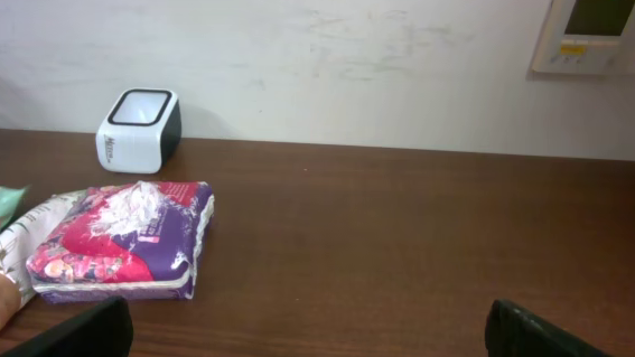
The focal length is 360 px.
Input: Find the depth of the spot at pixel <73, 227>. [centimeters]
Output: Approximately 30.3cm.
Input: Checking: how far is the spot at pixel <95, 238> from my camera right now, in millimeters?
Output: I'd say 287mm.
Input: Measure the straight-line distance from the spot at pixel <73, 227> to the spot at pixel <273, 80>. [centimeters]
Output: 37.8cm
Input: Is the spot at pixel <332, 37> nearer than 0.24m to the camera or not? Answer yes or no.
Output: No
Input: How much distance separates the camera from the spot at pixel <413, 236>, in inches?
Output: I'd say 16.3in.
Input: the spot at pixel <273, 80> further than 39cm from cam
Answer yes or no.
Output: Yes
